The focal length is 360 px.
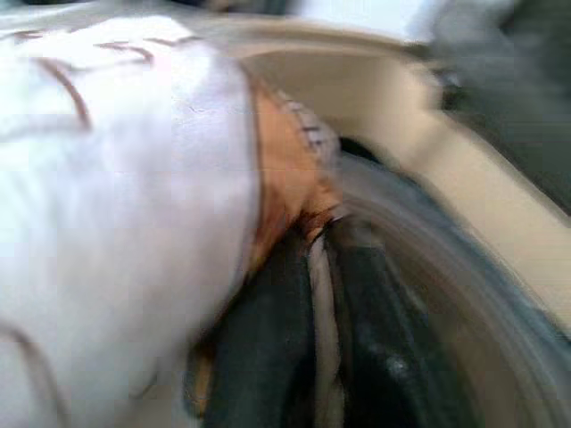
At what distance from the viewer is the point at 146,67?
2.96 inches

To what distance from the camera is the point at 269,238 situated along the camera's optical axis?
7.0cm

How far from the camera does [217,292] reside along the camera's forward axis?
6.3cm

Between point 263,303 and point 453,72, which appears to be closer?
point 263,303

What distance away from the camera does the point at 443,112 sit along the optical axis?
34.5 centimetres

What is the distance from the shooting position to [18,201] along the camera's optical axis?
0.195ft

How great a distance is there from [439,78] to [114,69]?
1.147 ft

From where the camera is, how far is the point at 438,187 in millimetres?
357

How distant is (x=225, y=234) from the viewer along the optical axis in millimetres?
64

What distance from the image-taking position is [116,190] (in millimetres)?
62

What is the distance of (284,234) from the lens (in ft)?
0.241

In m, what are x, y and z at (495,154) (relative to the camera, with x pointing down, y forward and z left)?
(-0.050, 0.321, -0.188)

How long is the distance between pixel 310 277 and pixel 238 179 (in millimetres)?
23

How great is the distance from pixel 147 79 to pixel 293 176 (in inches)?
1.42

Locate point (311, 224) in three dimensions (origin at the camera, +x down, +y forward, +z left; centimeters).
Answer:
(0.3, 7.6, -0.5)

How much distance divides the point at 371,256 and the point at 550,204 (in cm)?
30.8

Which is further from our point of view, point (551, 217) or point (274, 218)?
point (551, 217)

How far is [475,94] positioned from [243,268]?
1.121 feet

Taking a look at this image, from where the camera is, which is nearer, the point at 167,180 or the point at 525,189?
the point at 167,180

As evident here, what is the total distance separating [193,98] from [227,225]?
28 millimetres

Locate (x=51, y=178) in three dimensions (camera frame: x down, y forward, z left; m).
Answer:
(-0.005, 0.061, 0.041)
